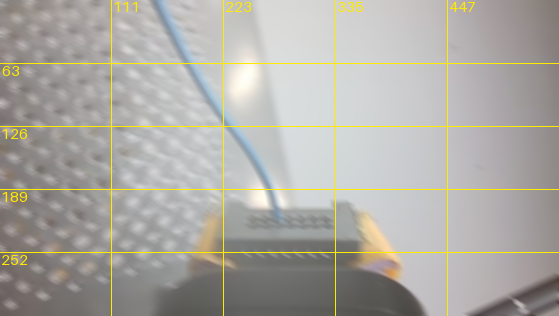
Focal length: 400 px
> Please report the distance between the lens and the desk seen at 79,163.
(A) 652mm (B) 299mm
(B)
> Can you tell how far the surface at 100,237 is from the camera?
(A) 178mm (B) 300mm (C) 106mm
(B)
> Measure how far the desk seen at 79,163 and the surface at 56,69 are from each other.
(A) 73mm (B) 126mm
(A)
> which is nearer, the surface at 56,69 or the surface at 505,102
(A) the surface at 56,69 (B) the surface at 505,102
(A)
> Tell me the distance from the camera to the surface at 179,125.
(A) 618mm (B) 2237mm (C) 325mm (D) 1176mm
(C)
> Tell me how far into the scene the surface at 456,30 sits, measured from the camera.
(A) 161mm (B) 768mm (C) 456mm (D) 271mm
(C)
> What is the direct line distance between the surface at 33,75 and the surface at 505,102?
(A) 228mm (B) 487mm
(B)
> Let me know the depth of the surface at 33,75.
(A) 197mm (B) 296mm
(B)
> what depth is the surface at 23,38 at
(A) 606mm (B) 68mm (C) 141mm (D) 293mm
(D)
